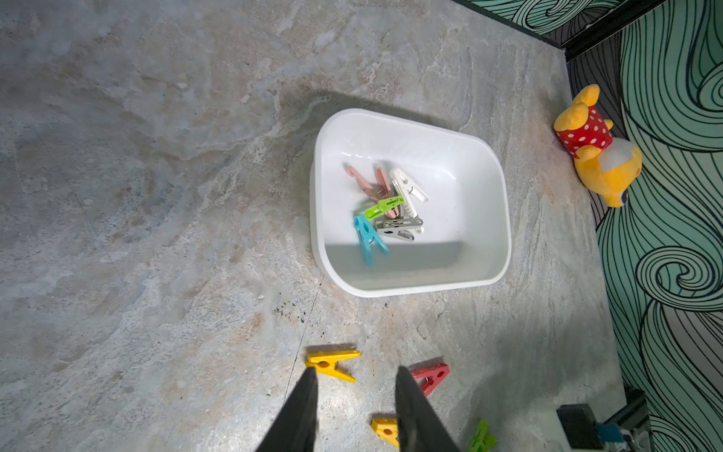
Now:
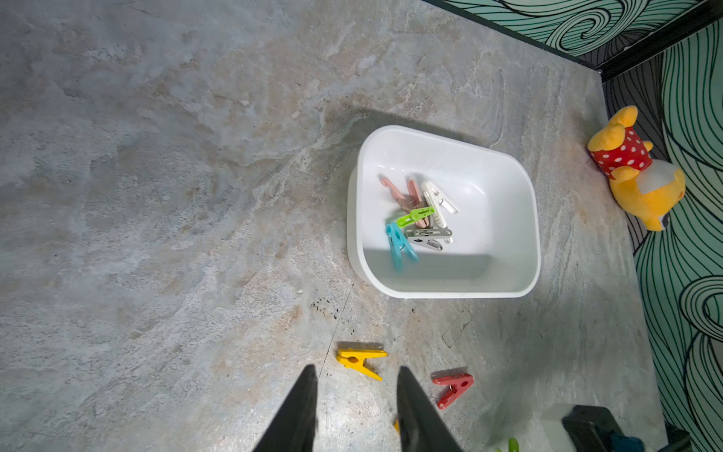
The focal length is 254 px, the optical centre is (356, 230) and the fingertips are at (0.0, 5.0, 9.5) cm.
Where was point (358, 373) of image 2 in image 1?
[330, 377]
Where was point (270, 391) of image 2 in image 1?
[233, 408]
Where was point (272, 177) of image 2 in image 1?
[220, 172]
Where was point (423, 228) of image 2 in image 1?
[393, 219]
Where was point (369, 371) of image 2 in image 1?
[341, 374]
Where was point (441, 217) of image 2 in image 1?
[411, 206]
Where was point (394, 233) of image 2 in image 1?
[362, 226]
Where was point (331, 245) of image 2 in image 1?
[294, 243]
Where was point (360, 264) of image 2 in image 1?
[323, 265]
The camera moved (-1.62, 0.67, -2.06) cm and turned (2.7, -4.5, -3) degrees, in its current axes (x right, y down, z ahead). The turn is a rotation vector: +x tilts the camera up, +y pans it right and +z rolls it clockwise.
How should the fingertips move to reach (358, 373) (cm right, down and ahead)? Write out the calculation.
In image 1: (330, 377)
Lens distortion: small
Corrected for the turn = (330, 377) rotated by (-2.7, 4.5, 3) degrees = (341, 391)
Shift in y = 391 - 373 = 18 px
Pixels from centre = 391 - 230 = 161 px
Depth = (focal length × move down - pixels from centre × move ahead) / shift = (254 × 0.67 - 161 × (-2.06)) / 18 = (170.18 - (-331.66)) / 18 = 501.84 / 18 = 27.9 cm
Right of the camera ≈ 0.2 cm
Down from the camera ≈ 14.7 cm
From the fingertips = (right, down, depth) - fingertips = (0.2, 14.7, 27.9) - (0.0, 5.0, 9.5) = (0.2, 9.7, 18.4) cm
If I closed now, would that point be between the fingertips? no
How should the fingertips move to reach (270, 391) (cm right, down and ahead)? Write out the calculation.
In image 1: (233, 408)
Lens distortion: small
Corrected for the turn = (233, 408) rotated by (-2.7, 4.5, 3) degrees = (244, 413)
Shift in x = 244 - 270 = -26 px
Pixels from centre = 244 - 356 = -112 px
Depth = (focal length × move right - pixels from centre × move ahead) / shift = (254 × (-1.62) - (-112) × (-2.06)) / (-26) = (-411.48 - 230.72) / (-26) = -642.2 / (-26) = 24.7 cm
Right of the camera ≈ -8.4 cm
Down from the camera ≈ 14.6 cm
From the fingertips = (right, down, depth) - fingertips = (-8.4, 14.6, 24.7) - (0.0, 5.0, 9.5) = (-8.4, 9.6, 15.2) cm
If I closed now, would that point be between the fingertips? no
